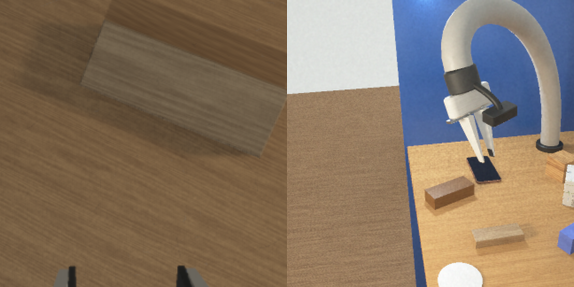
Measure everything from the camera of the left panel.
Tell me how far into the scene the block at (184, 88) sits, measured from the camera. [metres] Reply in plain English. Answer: 0.262 meters, roughly.
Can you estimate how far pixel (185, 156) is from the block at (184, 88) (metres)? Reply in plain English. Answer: Roughly 0.046 meters in a straight line.
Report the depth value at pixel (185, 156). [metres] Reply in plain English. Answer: I'd say 0.286 meters.
